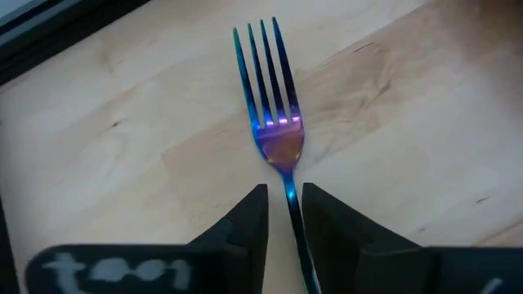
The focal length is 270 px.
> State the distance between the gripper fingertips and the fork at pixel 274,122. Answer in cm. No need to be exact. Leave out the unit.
4
